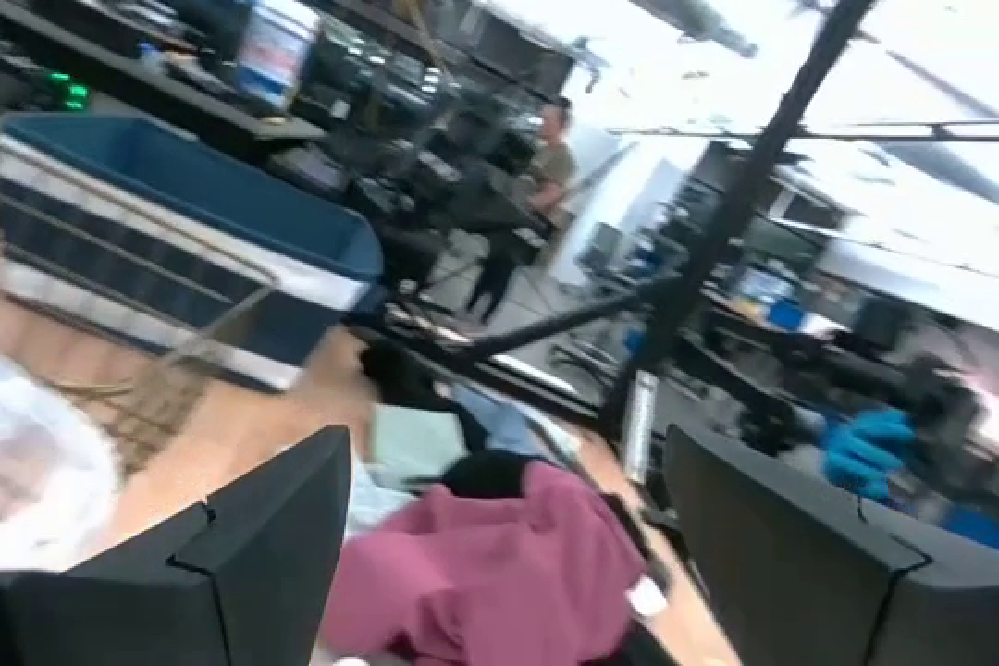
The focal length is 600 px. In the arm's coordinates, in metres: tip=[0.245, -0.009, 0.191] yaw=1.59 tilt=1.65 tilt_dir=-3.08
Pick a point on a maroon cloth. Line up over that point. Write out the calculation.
Maroon cloth: pixel (487, 579)
Going straight down, the gripper lands: below the image
Error right in the image ≈ 0.075 m
Error up in the image ≈ 0.173 m
Image right, in the arm's axes = (cos(yaw), sin(yaw)) = (cos(1.59), sin(1.59)) = (-0.019, 1.000)
Image up, in the arm's axes = (-sin(yaw), cos(yaw)) = (-1.000, -0.019)
Move = error right × image right + error up × image up = 0.075 × (-0.019, 1.000) + 0.173 × (-1.000, -0.019) = (-0.174, 0.072) m
New position = tip + move = (0.245, -0.009) + (-0.174, 0.072) = (0.071, 0.063) m
Distance to move = √((-0.174)² + 0.072²) = 0.188 m
Already lined up (within 0.02 m)? 0.188 ≥ 0.02, so no
